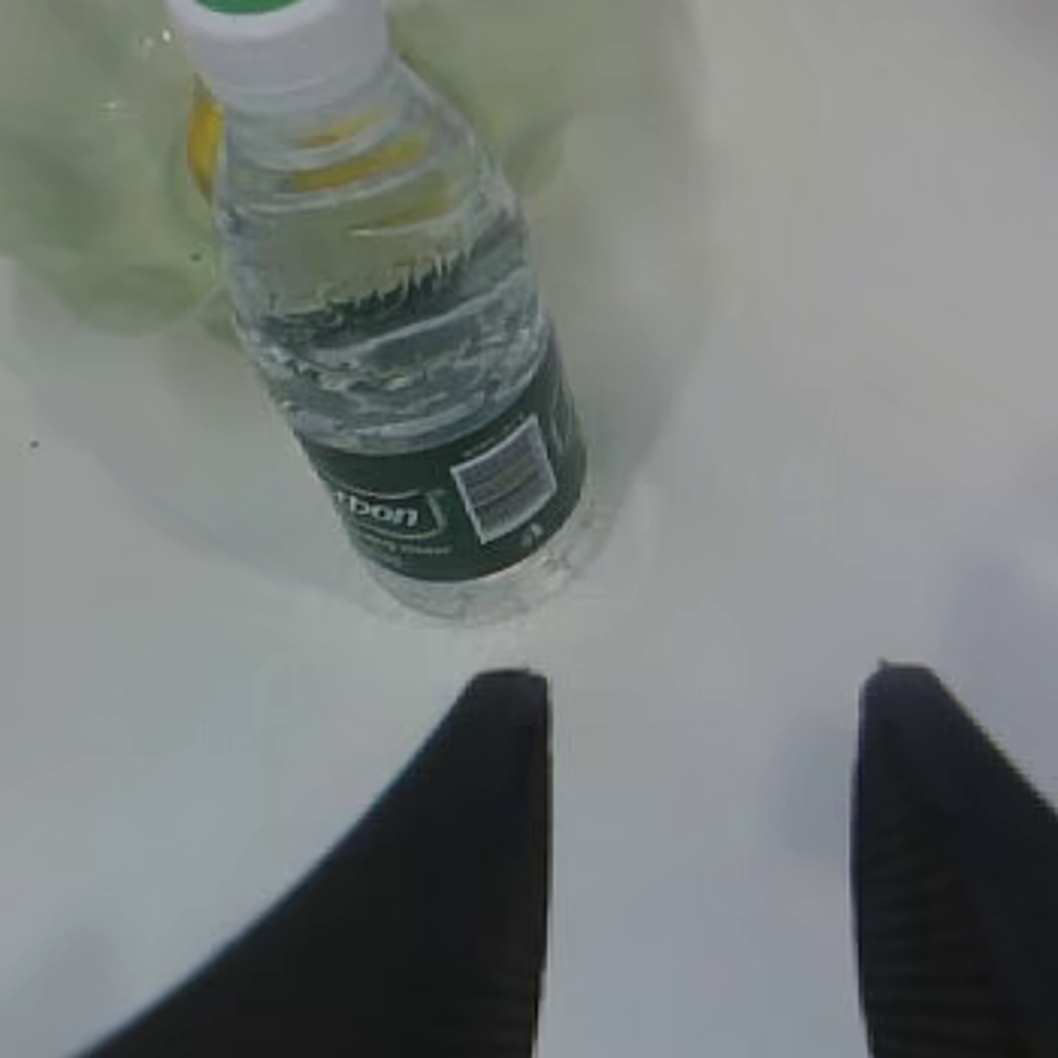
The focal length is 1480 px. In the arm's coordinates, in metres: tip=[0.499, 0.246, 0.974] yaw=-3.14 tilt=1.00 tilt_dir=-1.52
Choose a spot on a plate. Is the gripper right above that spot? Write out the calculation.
Plate: at (10, 74)
Going straight down, the gripper lands: below the picture
Error right in the picture ≈ -0.212 m
Error up in the picture ≈ 0.286 m
Picture right, in the arm's axes = (cos(yaw), sin(yaw)) = (cos(-3.14), sin(-3.14)) = (-1.000, -0.002)
Picture up, in the arm's axes = (-sin(yaw), cos(yaw)) = (0.002, -1.000)
Move = error right * picture right + error up * picture up = -0.212 * (-1.000, -0.002) + 0.286 * (0.002, -1.000) = (0.213, -0.286) m
Target = tip + move = (0.499, 0.246) + (0.213, -0.286) = (0.712, -0.040) m
Distance to move = sqrt(0.213^2 + (-0.286)^2) = 0.357 m
Lined up (within 0.02 m)? 0.357 >= 0.02, so no
